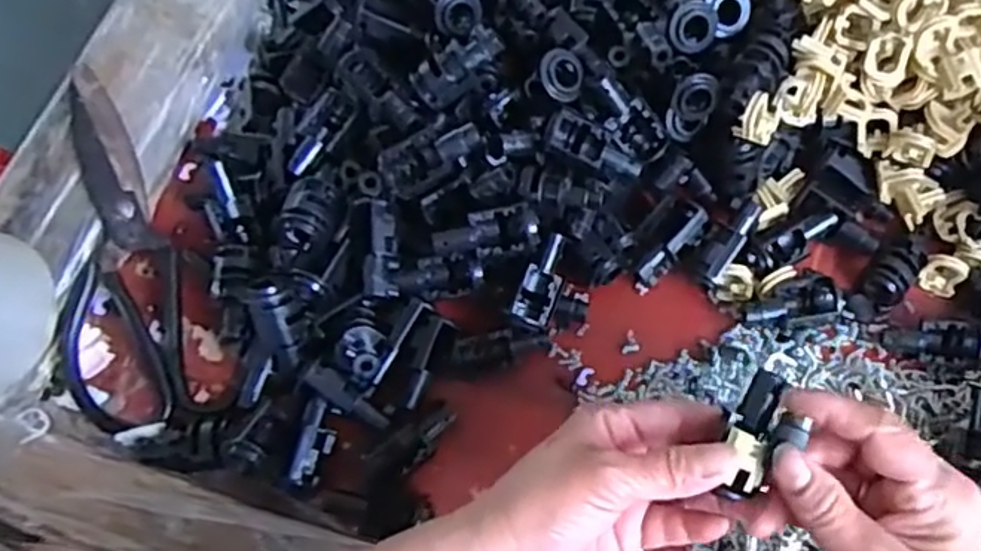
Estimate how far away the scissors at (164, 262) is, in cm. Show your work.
Edges: (76, 76), (199, 416)
True size parallel to the image plane ≈ 19.1 cm
Size in the image = sqrt((199 - 76)^2 + (416 - 76)^2) = 362 px
Focal length ≈ 840 px
Distance from the camera = focal length * true size / size in the image = 840 * 19.1 / 362 = 44.3 cm
